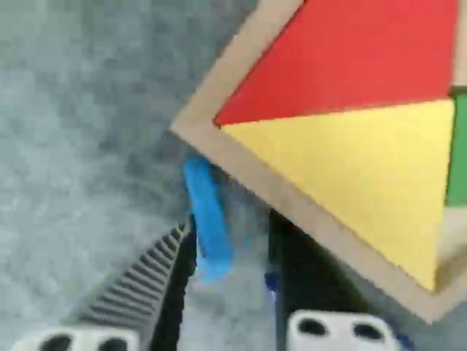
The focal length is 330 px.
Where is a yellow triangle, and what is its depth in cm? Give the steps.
Position in the image: (372, 164)
Endpoints: (326, 209), (408, 105)
Apparent size = √((408 − 326)² + (209 − 105)²) = 132 px
True size ≈ 4.0 cm
Depth = focal length × true size / apparent size = 330 × 4.0 / 132 = 10.0 cm
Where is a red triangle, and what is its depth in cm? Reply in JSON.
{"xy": [355, 54], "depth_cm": 9.3}
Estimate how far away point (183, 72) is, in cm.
10.4
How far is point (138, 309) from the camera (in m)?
0.081
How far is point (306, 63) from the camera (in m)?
0.095
